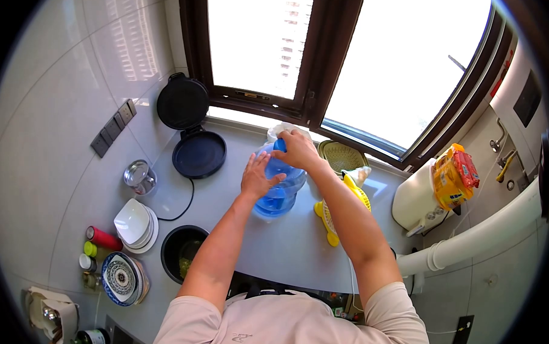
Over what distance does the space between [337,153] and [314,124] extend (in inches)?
8.36

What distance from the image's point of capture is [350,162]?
0.920m

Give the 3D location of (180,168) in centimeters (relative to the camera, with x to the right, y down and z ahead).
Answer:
(-46.1, -1.9, 83.8)

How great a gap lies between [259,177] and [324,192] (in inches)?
7.44

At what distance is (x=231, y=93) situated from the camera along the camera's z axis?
3.096ft

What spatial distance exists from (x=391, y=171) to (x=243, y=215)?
97.2 cm

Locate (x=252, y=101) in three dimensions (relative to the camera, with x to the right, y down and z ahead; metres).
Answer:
(-0.118, -0.380, 0.946)

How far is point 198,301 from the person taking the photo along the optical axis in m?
0.224

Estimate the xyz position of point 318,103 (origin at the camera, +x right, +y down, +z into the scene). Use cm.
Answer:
(19.0, -29.5, 74.8)

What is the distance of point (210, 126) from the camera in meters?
1.100

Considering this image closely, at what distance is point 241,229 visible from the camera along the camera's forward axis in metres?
0.413

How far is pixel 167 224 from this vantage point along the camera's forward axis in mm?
710

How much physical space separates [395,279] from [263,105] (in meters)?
0.940

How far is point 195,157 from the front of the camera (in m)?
0.861

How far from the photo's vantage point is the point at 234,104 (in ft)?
3.131

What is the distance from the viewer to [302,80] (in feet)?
2.590
